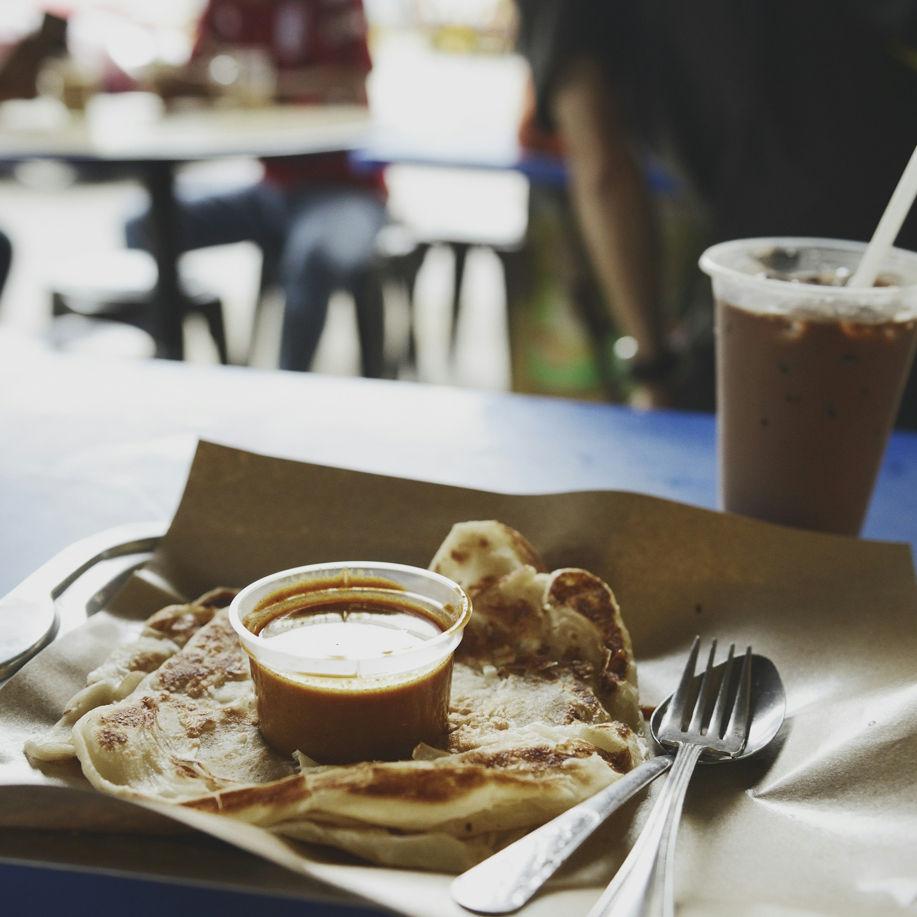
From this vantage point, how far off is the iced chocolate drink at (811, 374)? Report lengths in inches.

approximately 19.4 in

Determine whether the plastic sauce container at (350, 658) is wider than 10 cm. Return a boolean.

false

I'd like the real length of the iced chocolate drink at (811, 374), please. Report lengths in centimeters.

approximately 11.4 cm

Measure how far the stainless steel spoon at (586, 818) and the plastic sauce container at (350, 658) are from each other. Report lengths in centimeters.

approximately 8.2 cm

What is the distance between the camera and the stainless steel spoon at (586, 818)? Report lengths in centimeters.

approximately 34.0 cm

